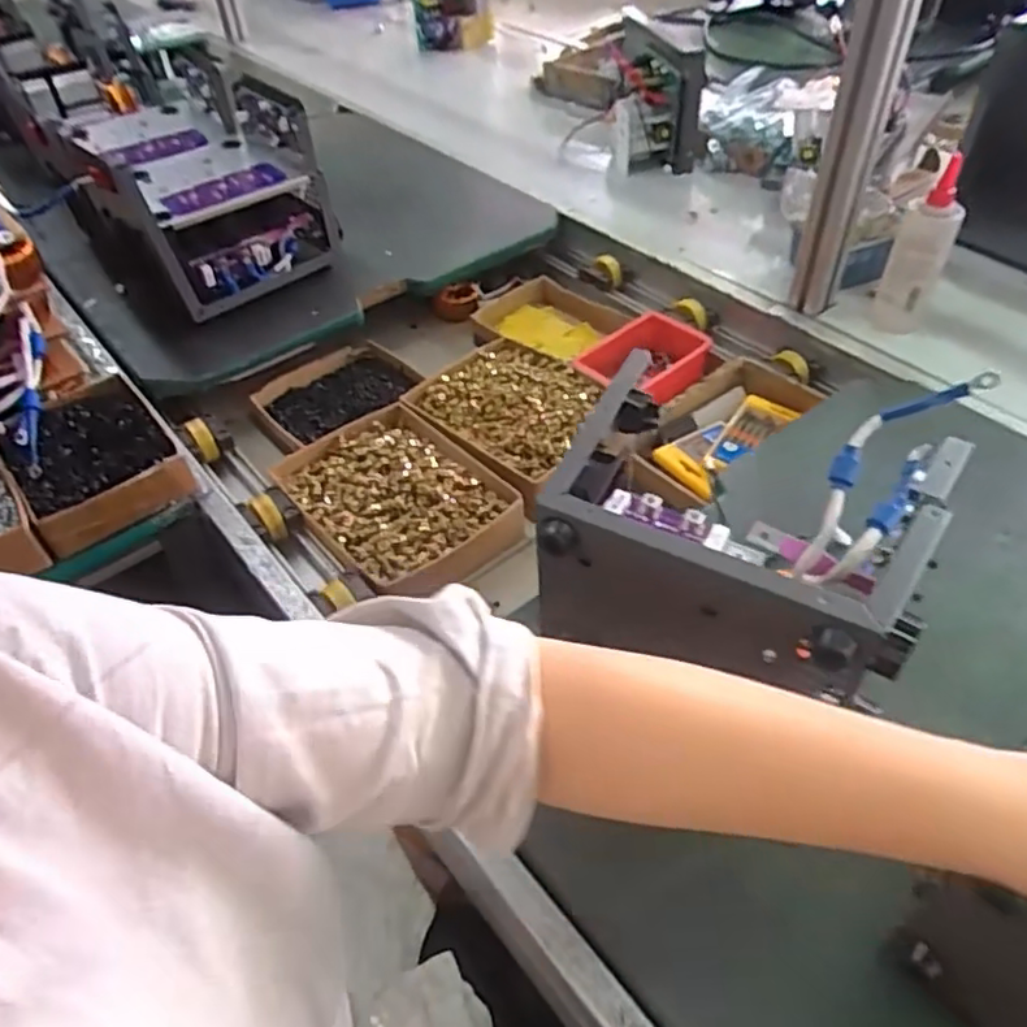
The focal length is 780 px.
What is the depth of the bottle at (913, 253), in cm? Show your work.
Endpoints: (959, 152), (887, 332)
Real span ~ 19.9 cm
Span in pixels = sqrt((959 - 887)**2 + (332 - 152)**2) = 194 px
Distance = focal length * real span / span in pixels = 780 * 19.9 / 194 = 80.0 cm
